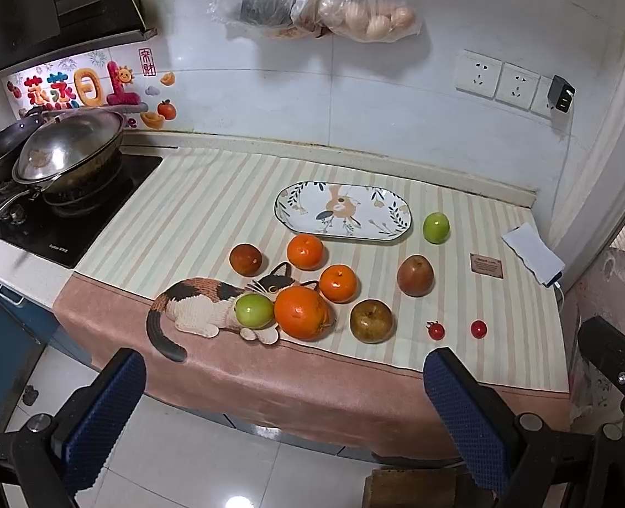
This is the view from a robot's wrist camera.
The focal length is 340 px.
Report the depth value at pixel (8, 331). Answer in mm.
956
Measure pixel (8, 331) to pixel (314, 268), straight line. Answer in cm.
134.0
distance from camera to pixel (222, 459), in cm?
101.1
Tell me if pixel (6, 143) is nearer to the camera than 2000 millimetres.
Yep
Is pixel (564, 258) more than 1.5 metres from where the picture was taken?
Nope
